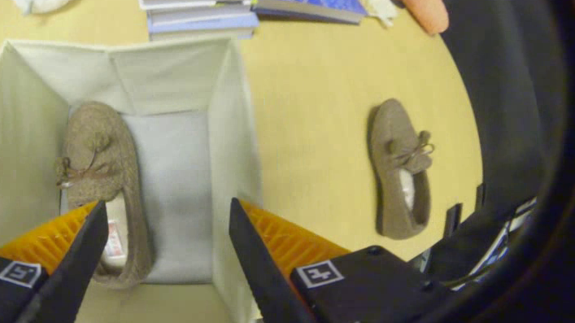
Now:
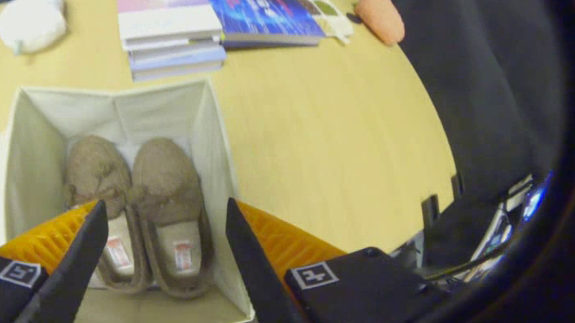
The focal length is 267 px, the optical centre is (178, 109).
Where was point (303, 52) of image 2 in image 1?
[343, 30]
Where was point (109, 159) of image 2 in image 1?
[110, 129]
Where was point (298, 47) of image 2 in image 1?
[338, 24]
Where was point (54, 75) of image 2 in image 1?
[63, 37]
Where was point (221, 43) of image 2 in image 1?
[253, 9]
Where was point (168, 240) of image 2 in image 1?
[169, 228]
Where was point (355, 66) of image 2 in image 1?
[395, 51]
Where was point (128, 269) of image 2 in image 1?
[120, 260]
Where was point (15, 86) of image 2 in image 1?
[21, 49]
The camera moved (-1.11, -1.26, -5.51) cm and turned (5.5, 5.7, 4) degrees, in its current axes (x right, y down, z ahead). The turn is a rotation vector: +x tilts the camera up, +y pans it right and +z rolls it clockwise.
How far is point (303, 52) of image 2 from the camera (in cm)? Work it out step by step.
In image 1: (343, 30)
Lens distortion: too large to triangulate
Depth by eye: about 53.2 cm
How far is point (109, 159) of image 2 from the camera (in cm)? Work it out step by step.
In image 1: (110, 129)
Lens distortion: too large to triangulate
Depth by eye: about 32.8 cm
